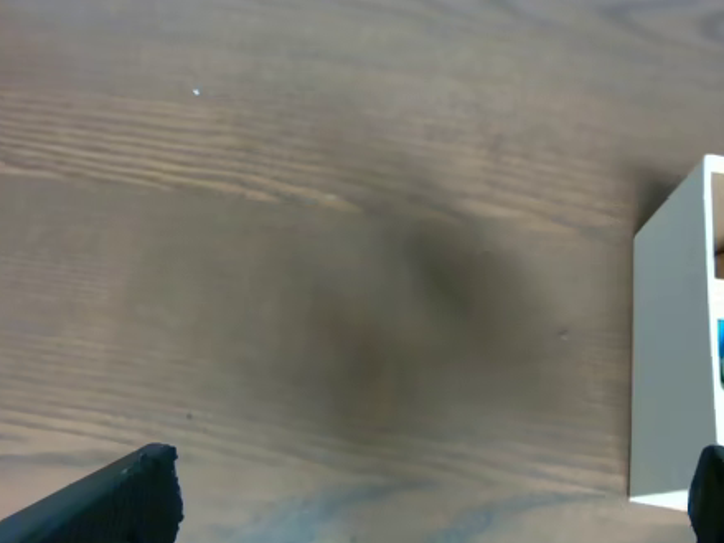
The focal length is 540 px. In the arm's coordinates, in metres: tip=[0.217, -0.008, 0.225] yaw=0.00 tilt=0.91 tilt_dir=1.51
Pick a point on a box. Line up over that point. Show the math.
Box: at (672, 350)
Going straight down, the gripper lands at: (388, 520)
Offset right in the picture ≈ 0.156 m
Offset up in the picture ≈ 0.089 m
Picture right, in the arm's axes = (cos(yaw), sin(yaw)) = (cos(0.00), sin(0.00)) = (1.000, 0.000)
Picture up, in the arm's axes = (-sin(yaw), cos(yaw)) = (0.000, 1.000)
Move = offset right · picture right + offset up · picture up = 0.156 · (1.000, 0.000) + 0.089 · (0.000, 1.000) = (0.156, 0.089) m
Goal = tip + move = (0.217, -0.008) + (0.156, 0.089) = (0.373, 0.081) m
Distance to move = √(0.156² + 0.089²) = 0.180 m
Lined up already (within 0.02 m)? 0.180 ≥ 0.02, so no
